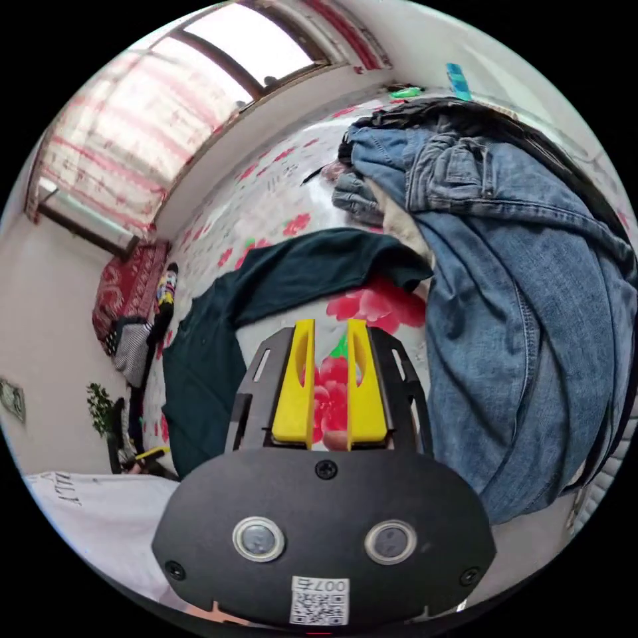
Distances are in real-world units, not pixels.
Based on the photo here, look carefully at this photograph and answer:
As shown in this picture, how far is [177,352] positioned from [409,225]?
2.492 ft

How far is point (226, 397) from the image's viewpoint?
0.346 metres

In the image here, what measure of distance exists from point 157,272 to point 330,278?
1933mm

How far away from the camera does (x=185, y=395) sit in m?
0.436

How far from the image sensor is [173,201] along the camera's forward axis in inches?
44.04

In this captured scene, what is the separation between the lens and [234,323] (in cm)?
39.5

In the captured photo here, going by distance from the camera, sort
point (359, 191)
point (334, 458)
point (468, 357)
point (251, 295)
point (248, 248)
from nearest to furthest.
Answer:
1. point (334, 458)
2. point (468, 357)
3. point (359, 191)
4. point (251, 295)
5. point (248, 248)

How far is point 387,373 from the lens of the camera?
0.079 m

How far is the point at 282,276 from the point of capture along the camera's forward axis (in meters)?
0.368

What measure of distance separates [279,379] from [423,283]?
8.60 inches

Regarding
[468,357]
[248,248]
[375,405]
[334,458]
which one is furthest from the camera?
[248,248]

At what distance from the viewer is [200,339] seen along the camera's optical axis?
46.7 cm

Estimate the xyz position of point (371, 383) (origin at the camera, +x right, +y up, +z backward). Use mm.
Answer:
(23, -25, -77)

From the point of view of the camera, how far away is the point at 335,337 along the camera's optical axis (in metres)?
0.277

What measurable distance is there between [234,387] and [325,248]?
1.073ft

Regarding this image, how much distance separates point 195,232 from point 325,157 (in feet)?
3.301

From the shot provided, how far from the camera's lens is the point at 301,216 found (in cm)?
42.7

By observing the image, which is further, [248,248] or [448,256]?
[248,248]

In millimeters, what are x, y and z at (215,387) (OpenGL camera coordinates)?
(-235, -140, -371)

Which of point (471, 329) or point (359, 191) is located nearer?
point (471, 329)

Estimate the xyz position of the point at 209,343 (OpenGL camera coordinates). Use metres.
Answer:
(-0.285, -0.047, -0.432)

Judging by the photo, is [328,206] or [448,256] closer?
[448,256]

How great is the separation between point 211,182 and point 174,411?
1.713 metres
